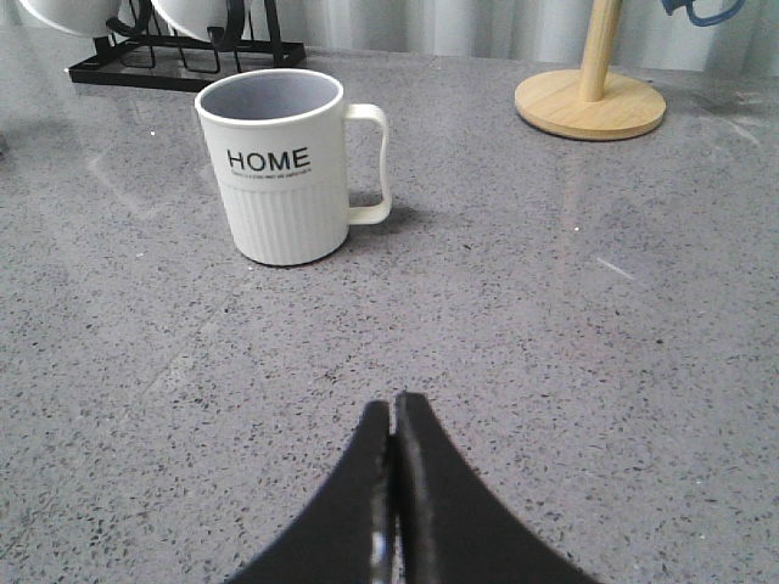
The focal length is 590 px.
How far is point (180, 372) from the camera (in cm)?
29.3
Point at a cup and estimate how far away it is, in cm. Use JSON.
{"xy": [272, 122], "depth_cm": 28.8}
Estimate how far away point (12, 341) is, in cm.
31.6
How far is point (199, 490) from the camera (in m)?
0.240
